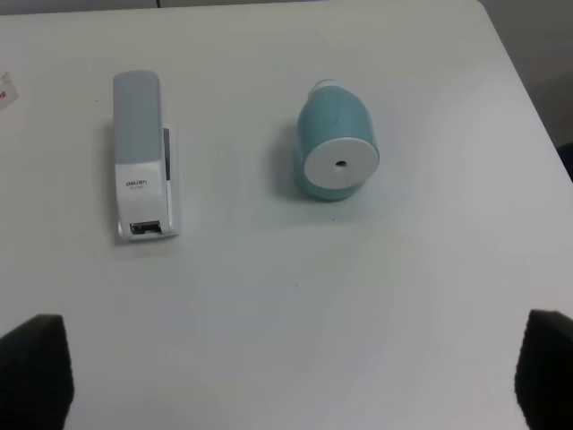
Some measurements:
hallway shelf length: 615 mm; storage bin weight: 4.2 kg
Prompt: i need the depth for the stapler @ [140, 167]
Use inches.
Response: 16.4 inches

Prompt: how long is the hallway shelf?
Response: the hallway shelf is 615 mm long.

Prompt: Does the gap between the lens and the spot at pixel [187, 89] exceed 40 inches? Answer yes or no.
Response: No

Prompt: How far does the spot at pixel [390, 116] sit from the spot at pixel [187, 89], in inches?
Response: 8.3 inches

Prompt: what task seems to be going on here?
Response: picking up or moving desk supplies

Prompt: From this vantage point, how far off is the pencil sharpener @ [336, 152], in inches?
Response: 16.1 inches

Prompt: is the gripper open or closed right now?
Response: the gripper is open, with its fingers far apart.

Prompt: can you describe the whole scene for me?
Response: a white tabletop is seen from above with a grey and white stapler on the left and a teal, rounded object with a pale face and a dark hole in it to the right. two dark gripper fingertips show at the lower left and lower right edges. the rest of the table is mostly bare.

